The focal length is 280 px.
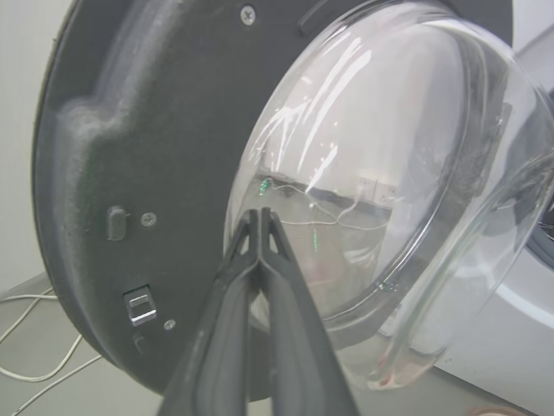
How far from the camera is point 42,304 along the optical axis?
776 mm

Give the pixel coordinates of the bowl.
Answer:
(388, 173)

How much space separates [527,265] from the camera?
0.445m

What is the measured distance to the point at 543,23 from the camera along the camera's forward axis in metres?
0.317

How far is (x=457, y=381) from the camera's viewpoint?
1.970 ft

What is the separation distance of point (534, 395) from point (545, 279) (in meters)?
0.252

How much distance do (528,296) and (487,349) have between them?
133 millimetres

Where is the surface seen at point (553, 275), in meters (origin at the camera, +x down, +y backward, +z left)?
(0.104, -0.432, -0.425)

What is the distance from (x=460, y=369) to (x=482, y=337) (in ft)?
0.355

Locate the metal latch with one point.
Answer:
[139,306]

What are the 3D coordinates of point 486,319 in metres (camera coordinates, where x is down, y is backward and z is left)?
(0.196, -0.501, -0.367)

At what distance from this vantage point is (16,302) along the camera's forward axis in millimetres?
780

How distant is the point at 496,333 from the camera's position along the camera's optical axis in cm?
50.2

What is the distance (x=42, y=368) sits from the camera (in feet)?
2.000

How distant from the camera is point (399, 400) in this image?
1.894ft
